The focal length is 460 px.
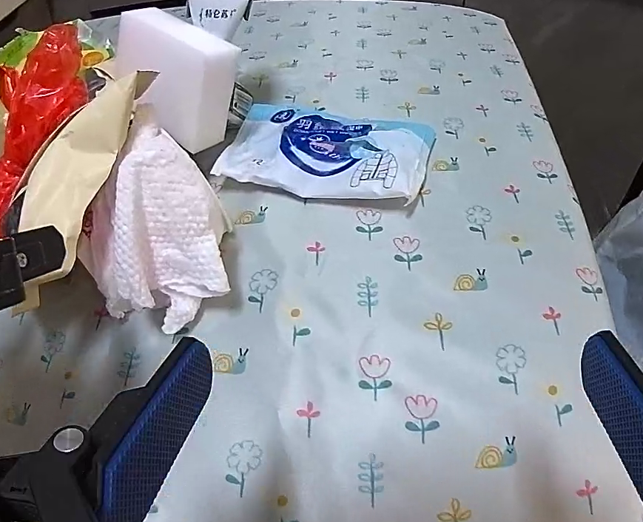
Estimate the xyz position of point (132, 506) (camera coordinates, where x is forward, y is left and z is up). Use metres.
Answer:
(0.075, 0.038, -0.047)

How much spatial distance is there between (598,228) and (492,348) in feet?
3.638

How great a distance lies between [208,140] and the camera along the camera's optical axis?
291 millimetres

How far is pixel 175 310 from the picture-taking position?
23.4 centimetres

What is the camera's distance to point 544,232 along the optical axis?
26.2cm

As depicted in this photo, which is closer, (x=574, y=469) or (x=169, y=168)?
(x=574, y=469)

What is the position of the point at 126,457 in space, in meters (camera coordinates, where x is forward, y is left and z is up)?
(0.076, 0.038, -0.037)

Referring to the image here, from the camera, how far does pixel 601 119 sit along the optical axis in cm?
80.8

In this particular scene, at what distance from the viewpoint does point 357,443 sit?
19.8 centimetres

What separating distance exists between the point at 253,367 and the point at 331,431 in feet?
0.167

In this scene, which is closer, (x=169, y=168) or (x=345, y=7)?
(x=169, y=168)

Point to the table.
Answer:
(396, 492)

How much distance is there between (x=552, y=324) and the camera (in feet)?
0.730

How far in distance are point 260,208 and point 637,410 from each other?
249 mm

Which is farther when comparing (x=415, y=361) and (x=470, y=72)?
(x=470, y=72)

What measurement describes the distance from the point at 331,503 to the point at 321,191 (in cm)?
18.1

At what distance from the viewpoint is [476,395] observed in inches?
8.11

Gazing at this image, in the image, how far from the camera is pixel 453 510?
17.4 cm
